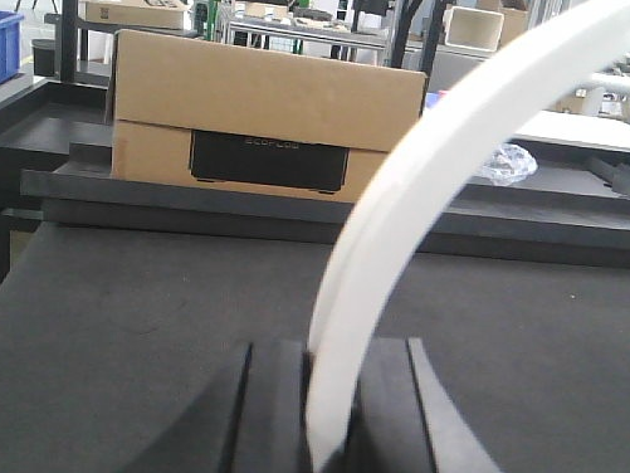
The real-world distance between the spot at pixel (237, 112) and the spot at pixel (615, 271) is approximately 68.6 centimetres.
Of the spot at pixel (237, 112) and the spot at pixel (0, 350), the one farther from the camera is the spot at pixel (237, 112).
Checking the spot at pixel (615, 271) against the spot at pixel (155, 125), the one with less depth is the spot at pixel (155, 125).
From the camera's viewpoint, the farther of the spot at pixel (340, 165) and the spot at pixel (597, 205) is the spot at pixel (597, 205).
The spot at pixel (553, 257) has a depth from the camera of 104.9 centimetres.
The 3D distance between the spot at pixel (597, 205) and the spot at pixel (0, 350) comes to 109.0 centimetres.
